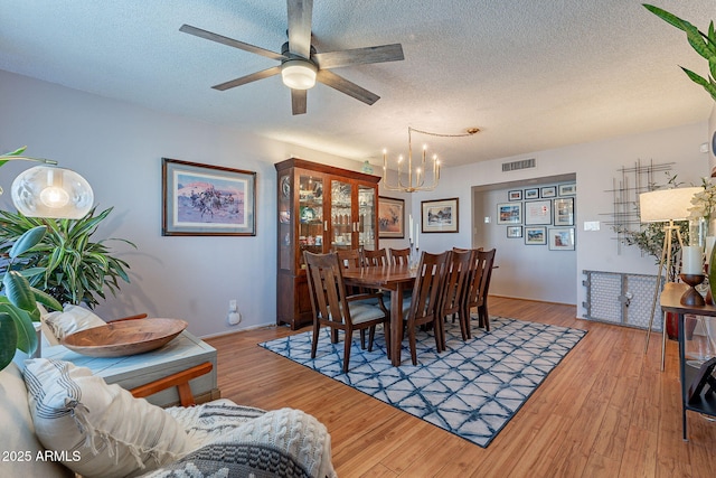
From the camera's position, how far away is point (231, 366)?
2635 millimetres

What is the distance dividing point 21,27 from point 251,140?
6.77 ft

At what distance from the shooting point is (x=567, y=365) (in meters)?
2.60

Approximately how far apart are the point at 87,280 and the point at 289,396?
65.6 inches

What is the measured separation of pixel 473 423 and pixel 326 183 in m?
3.13

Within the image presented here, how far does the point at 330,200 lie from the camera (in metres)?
4.13

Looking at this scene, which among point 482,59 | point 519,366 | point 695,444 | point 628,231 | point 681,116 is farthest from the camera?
point 628,231

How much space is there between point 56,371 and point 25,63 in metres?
2.77

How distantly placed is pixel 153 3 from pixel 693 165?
5129mm

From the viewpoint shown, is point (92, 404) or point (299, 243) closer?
point (92, 404)

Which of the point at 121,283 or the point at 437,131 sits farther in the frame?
the point at 437,131

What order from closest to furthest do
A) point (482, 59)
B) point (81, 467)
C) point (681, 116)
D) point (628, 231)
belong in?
point (81, 467)
point (482, 59)
point (681, 116)
point (628, 231)

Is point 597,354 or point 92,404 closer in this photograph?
point 92,404

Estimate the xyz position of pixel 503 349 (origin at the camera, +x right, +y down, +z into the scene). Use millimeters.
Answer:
(1401, 1063, 2939)

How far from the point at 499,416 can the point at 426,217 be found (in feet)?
14.6

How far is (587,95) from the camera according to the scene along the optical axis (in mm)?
2703

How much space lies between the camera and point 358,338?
3344 millimetres

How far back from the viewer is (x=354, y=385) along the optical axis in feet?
7.41

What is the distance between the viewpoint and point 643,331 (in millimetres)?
3547

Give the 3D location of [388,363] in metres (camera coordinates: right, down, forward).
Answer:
(0.26, 1.07, 2.63)

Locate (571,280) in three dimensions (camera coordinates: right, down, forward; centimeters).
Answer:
(349, 68, 501)

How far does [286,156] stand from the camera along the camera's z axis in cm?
413

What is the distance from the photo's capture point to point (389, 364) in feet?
8.56
